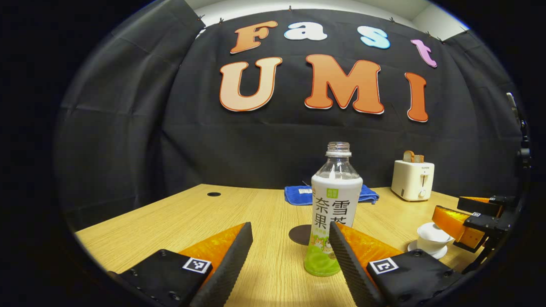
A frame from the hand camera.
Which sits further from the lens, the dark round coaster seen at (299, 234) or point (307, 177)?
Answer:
Point (307, 177) is the farther one.
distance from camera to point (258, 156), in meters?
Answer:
Point (258, 156) sits about 0.691 m away.
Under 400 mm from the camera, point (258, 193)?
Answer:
nope
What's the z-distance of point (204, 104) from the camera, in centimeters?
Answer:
Depth: 72.9 cm.
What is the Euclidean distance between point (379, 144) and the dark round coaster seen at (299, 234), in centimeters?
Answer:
Looks like 56.8 cm.
